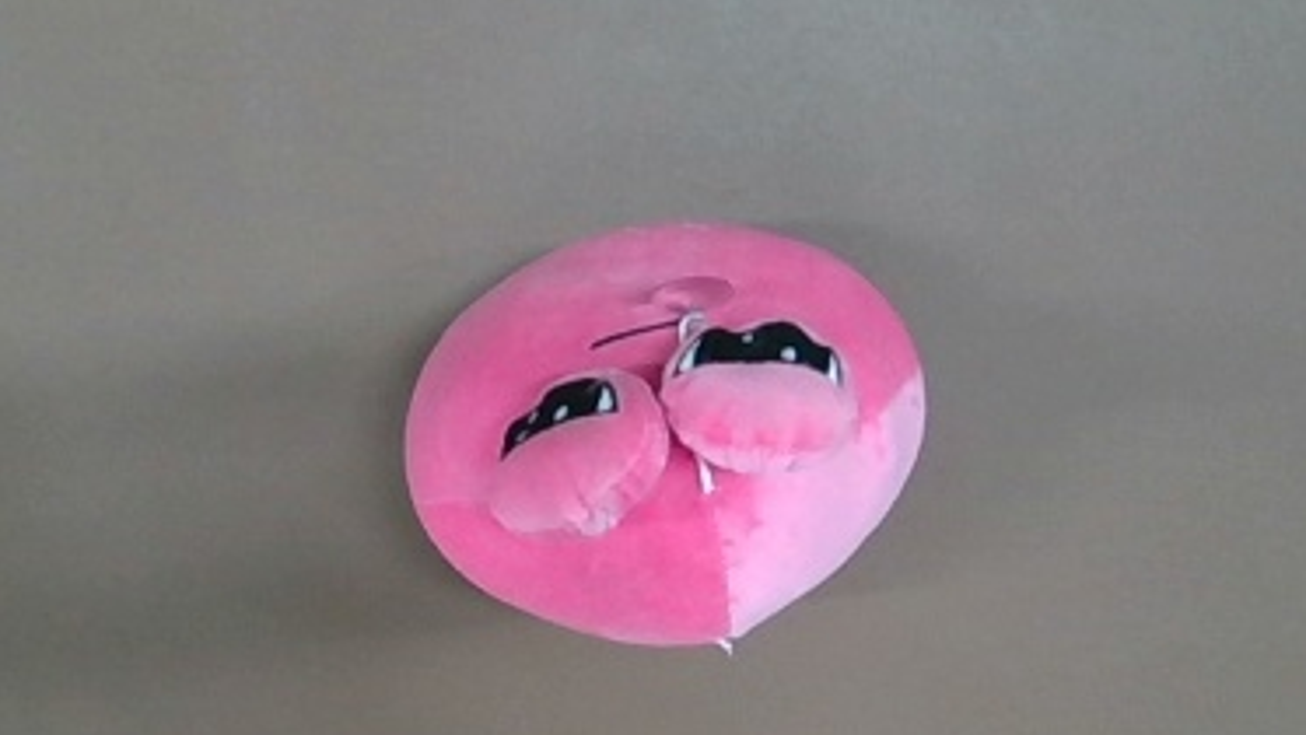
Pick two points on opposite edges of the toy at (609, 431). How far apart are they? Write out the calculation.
True span ≈ 18.7 cm
Opposite edges: (407, 424), (918, 442)
Apparent span = √((918 − 407)² + (442 − 424)²) = 511 px
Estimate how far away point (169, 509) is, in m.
0.583
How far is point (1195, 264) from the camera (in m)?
0.554
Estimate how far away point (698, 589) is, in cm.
43.5
